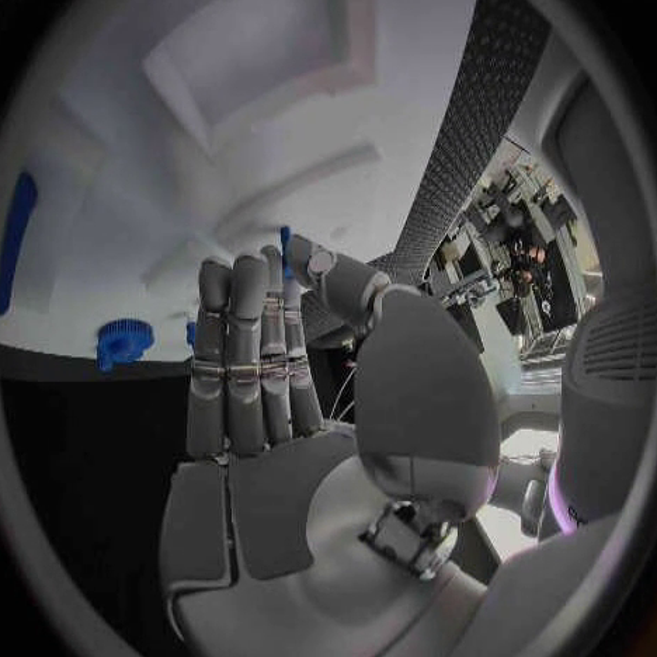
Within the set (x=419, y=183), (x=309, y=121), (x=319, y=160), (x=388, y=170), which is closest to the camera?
(x=309, y=121)

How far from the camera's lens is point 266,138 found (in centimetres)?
6.7

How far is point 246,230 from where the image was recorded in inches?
4.41

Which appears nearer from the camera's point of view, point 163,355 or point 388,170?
point 388,170

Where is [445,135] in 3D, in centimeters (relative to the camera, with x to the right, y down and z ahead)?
(8.7, -11.3, 9.6)

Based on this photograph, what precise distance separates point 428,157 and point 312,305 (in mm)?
252

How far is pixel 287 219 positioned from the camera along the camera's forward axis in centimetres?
11.9

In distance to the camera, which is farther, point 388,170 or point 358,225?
point 358,225

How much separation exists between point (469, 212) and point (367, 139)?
2.66 meters

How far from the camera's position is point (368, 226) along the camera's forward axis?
0.566 feet

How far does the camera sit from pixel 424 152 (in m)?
0.11

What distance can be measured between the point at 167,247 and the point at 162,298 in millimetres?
58

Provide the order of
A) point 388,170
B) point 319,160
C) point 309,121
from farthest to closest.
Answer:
point 388,170
point 319,160
point 309,121

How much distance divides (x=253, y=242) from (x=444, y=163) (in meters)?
0.17

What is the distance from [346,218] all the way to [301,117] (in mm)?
86

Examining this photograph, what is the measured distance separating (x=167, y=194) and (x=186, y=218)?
0.02 metres

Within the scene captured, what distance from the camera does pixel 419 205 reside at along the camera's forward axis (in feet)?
0.58

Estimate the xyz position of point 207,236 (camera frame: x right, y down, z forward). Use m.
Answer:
(-0.077, -0.047, 0.101)

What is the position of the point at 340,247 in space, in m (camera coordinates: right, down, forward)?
(0.012, -0.066, 0.187)

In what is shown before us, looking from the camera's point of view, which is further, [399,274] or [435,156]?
[399,274]

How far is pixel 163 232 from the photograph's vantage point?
7.9cm

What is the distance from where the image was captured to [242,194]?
0.09m

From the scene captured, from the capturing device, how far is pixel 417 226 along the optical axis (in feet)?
0.72
